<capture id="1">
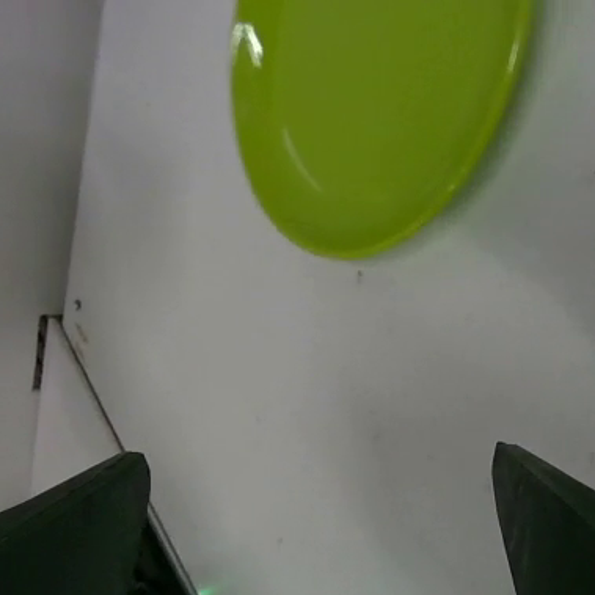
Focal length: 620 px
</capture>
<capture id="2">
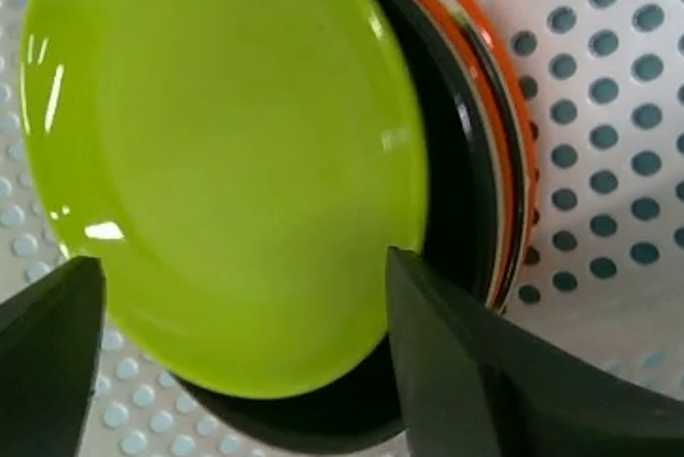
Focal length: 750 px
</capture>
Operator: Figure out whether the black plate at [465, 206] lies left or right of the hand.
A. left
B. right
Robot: B
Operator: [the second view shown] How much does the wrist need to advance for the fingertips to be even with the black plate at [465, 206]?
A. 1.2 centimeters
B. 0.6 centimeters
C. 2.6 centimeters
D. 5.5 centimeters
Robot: C
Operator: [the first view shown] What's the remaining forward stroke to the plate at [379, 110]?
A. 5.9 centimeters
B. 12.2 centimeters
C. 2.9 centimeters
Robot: B
